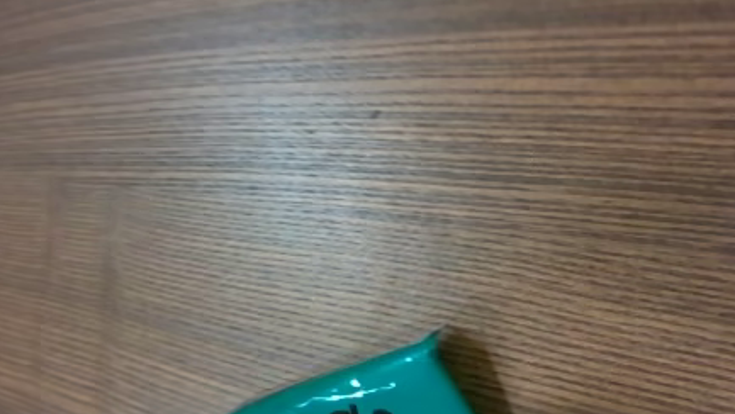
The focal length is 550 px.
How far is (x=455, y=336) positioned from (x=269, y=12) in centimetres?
12.2

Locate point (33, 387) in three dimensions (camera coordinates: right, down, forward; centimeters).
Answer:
(-14.2, 7.7, 22.6)

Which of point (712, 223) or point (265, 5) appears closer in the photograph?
point (712, 223)

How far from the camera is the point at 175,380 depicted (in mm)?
192

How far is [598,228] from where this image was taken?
13.6cm

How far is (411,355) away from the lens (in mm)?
140

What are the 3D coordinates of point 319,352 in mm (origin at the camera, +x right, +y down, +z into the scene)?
(-15, 45, 168)

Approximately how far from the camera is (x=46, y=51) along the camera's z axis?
24.0cm

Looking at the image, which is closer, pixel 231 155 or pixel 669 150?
pixel 669 150

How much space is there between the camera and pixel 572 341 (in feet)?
0.447

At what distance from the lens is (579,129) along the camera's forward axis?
140 mm

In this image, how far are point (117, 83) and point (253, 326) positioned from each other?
114 mm

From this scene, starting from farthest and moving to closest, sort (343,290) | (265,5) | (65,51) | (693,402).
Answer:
1. (65,51)
2. (265,5)
3. (343,290)
4. (693,402)

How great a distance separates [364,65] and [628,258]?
0.303ft

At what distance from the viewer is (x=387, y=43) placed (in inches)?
6.54

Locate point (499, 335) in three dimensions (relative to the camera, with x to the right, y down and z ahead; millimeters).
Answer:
(35, 34, 144)

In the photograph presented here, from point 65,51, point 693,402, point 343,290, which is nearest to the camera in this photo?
point 693,402

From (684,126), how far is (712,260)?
0.032m

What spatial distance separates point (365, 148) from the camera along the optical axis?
16.7cm

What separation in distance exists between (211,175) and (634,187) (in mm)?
133

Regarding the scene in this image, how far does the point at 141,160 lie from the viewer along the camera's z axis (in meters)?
0.208

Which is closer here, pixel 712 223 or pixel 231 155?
pixel 712 223

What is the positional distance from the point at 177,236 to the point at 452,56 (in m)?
0.114
